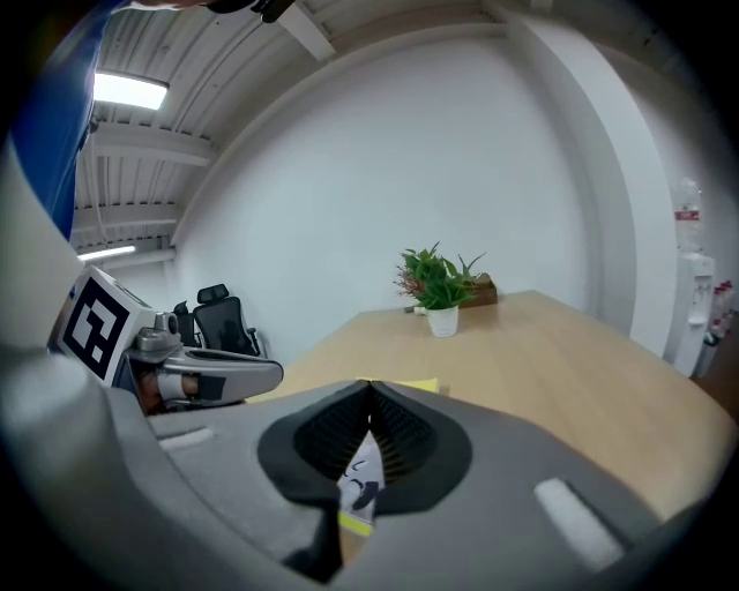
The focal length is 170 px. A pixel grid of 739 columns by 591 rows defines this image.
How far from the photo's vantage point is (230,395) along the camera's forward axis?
0.104 metres

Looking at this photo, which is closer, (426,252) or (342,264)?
(426,252)

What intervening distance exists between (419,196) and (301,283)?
3.207 ft

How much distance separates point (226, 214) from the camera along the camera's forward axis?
144.4 centimetres

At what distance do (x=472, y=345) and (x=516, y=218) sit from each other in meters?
0.743

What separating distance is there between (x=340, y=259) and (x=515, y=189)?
3.518 ft

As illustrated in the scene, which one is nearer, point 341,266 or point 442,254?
point 442,254

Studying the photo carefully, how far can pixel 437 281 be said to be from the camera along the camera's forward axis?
0.481 m

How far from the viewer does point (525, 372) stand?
0.852ft

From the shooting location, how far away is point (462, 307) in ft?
2.377

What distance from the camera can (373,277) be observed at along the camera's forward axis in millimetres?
1022

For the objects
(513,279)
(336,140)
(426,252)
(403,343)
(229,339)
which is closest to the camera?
(426,252)

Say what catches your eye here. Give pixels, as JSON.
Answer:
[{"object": "book", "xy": [418, 387]}]

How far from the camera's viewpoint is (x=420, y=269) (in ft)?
1.576

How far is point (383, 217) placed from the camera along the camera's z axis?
92.8cm

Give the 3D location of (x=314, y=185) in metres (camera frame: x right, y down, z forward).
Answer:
(-0.392, -0.741, 1.034)

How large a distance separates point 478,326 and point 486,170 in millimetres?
798

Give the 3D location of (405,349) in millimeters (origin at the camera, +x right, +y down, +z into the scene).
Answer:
(100, 165, 499)
